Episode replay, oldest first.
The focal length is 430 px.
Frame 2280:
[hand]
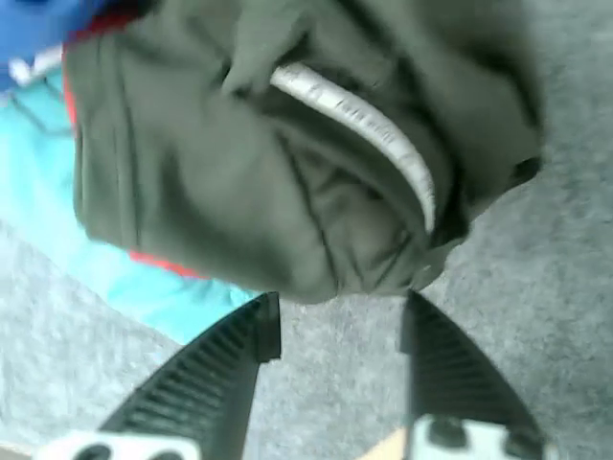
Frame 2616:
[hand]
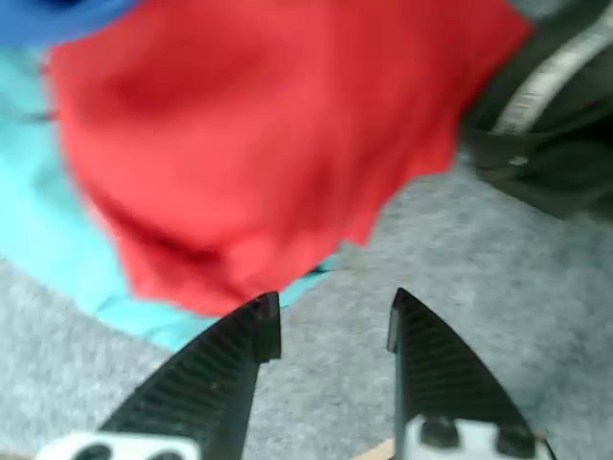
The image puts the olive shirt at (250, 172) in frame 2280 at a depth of 16.7 centimeters.
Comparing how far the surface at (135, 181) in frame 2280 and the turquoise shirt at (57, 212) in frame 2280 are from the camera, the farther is the turquoise shirt at (57, 212) in frame 2280.
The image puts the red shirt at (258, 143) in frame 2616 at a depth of 12.7 centimeters.
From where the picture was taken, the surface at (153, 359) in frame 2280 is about 26.6 centimeters away.
